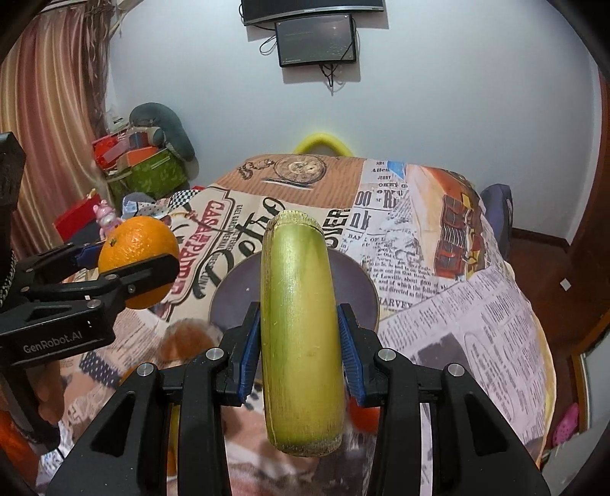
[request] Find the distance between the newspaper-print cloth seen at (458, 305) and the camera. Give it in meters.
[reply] 0.248 m
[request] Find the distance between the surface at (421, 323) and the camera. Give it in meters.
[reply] 0.241 m
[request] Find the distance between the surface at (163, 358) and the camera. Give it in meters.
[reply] 0.229 m
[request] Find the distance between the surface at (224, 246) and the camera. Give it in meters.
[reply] 0.384 m
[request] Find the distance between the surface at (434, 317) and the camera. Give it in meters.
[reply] 0.243 m
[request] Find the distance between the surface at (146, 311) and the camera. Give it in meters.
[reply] 0.281 m
